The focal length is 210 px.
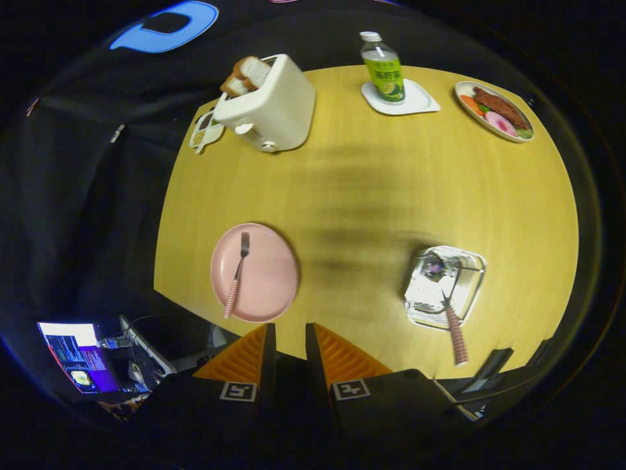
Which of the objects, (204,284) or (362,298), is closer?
(362,298)

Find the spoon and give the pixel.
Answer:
(458, 336)

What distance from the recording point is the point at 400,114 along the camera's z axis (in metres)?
0.331

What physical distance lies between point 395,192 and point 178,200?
23.36 inches

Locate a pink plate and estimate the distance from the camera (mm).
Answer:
[276,286], 388 mm

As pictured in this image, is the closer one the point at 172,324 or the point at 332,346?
the point at 332,346

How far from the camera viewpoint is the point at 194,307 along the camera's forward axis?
0.472m

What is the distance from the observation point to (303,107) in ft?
1.187

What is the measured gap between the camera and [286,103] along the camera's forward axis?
12.13 inches

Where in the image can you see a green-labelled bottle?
[383,69]

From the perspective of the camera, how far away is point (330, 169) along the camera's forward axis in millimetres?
389

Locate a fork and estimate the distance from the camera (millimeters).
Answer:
(236, 279), 410 millimeters

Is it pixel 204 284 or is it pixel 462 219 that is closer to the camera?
pixel 462 219

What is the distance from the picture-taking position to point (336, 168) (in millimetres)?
384

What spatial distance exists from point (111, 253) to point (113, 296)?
247 mm

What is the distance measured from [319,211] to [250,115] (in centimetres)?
22.9

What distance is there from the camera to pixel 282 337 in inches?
14.91

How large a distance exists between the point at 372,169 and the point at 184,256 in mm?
518

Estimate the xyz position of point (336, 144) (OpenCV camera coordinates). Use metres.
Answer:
(0.051, -0.205, 0.389)

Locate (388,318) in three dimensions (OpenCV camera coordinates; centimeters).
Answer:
(12.8, 15.5, 31.3)

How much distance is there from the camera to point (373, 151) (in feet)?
1.172

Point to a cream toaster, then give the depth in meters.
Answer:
(276, 108), 0.291 meters

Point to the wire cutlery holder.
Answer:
(475, 281)
